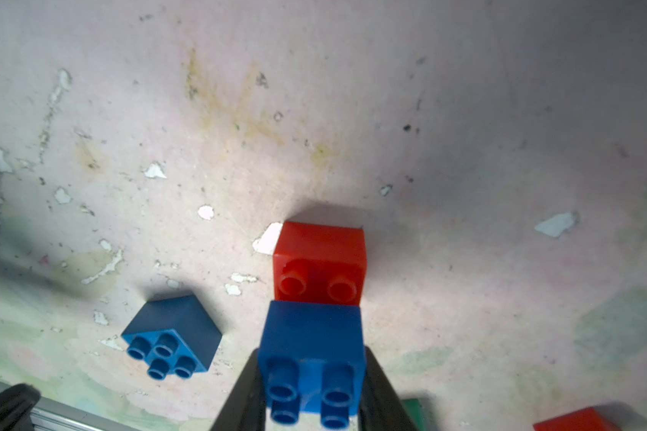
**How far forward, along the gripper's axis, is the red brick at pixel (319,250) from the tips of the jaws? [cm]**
approximately 1.1 centimetres

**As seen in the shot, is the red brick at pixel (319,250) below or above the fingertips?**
above

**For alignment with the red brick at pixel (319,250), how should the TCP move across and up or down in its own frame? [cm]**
0.4 centimetres to the right, 3.6 centimetres up

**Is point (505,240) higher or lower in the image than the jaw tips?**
higher

